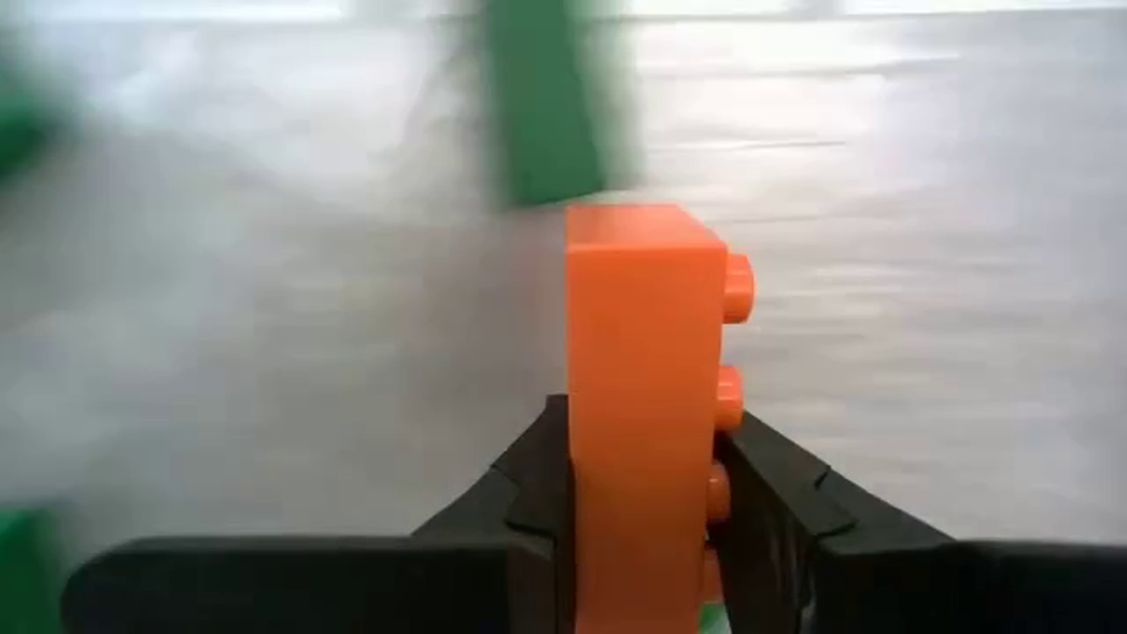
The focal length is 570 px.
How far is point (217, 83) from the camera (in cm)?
11.3
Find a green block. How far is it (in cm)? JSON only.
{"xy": [541, 88], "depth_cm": 12.4}
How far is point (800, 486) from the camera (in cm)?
6.8
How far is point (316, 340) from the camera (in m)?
0.13
